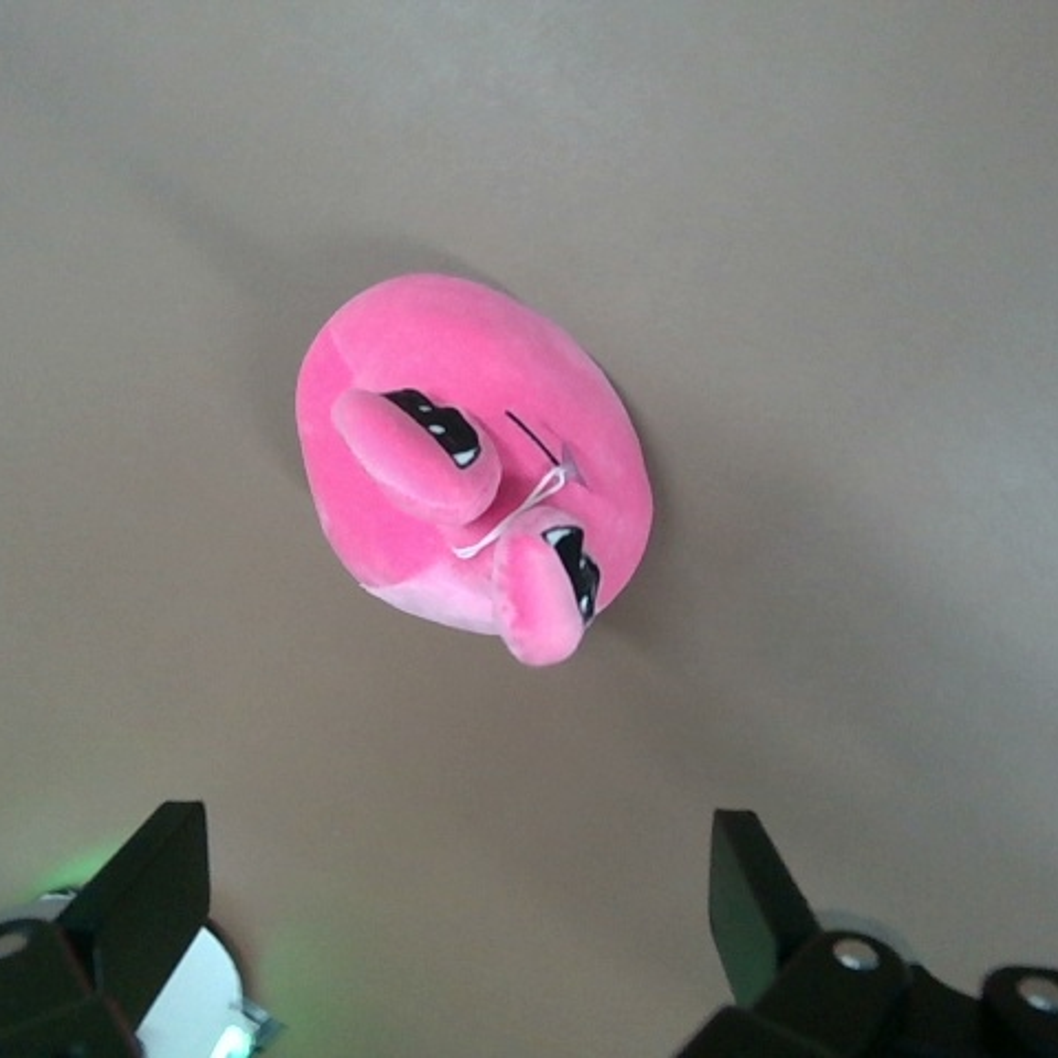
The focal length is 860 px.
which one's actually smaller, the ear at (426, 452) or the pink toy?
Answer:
ear
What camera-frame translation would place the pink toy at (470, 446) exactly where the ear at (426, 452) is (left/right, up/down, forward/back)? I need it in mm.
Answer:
14 left / 4 down / 13 back
